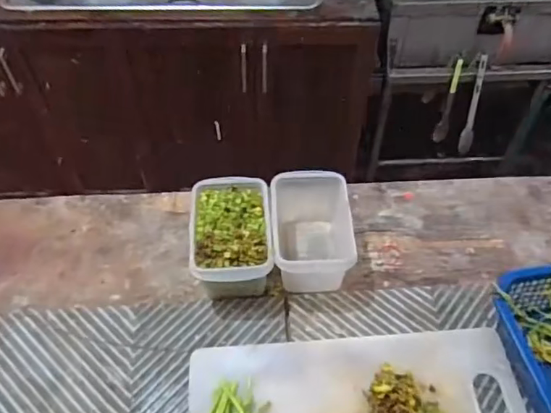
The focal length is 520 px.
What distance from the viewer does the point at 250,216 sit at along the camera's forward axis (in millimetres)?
700

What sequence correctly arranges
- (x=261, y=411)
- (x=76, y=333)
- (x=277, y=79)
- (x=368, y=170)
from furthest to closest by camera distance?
(x=368, y=170)
(x=277, y=79)
(x=76, y=333)
(x=261, y=411)

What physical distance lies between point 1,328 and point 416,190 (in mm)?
634

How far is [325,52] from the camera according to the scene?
1.37 meters

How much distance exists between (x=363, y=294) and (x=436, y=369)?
0.14 metres

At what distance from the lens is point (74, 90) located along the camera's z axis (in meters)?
1.53

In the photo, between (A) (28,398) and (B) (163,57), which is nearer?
(A) (28,398)

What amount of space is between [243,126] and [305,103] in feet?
0.65

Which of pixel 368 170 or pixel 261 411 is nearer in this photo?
pixel 261 411

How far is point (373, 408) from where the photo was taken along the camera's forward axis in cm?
62.1

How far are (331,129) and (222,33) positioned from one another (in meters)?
0.42

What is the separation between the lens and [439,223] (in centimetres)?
79.9

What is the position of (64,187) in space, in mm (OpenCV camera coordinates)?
(-693, -64, 1723)

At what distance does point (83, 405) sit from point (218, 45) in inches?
41.10

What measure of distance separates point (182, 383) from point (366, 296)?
0.27m

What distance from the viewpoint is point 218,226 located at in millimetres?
684

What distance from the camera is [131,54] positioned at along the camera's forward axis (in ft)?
4.89

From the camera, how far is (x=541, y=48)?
53.90 inches

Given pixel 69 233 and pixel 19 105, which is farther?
pixel 19 105

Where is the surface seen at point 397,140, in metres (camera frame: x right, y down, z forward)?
(0.385, -0.209, 1.631)

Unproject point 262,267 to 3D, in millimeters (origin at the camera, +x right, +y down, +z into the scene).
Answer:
(-16, 75, 650)

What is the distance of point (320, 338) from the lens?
2.248 ft

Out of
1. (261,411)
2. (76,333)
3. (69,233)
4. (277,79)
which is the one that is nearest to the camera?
(261,411)
